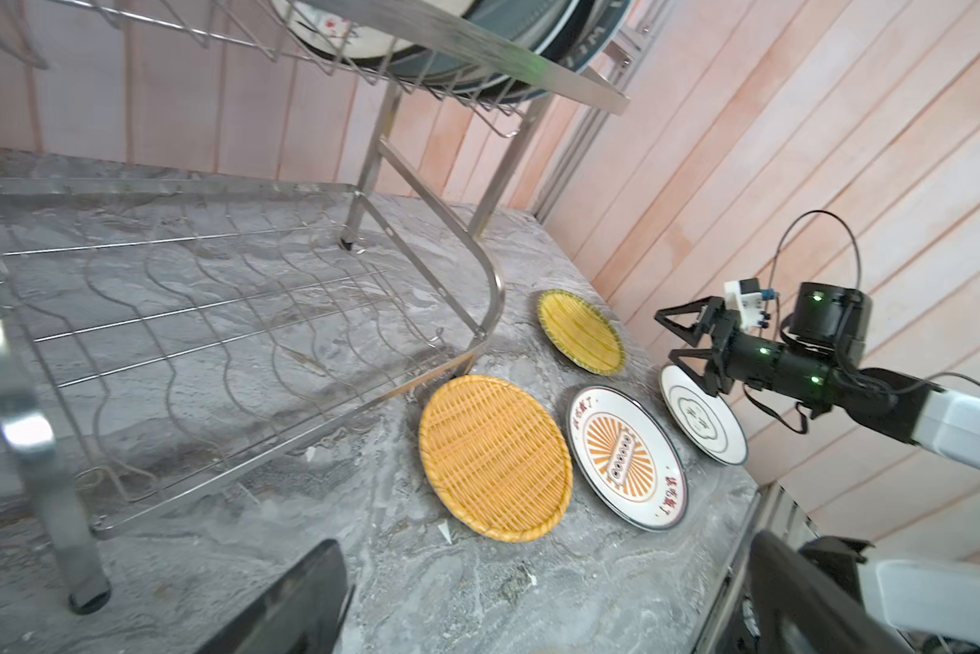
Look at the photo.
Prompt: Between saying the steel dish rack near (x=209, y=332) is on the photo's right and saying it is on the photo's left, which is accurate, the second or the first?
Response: the second

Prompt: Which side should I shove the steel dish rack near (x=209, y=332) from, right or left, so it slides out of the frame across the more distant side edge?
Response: left

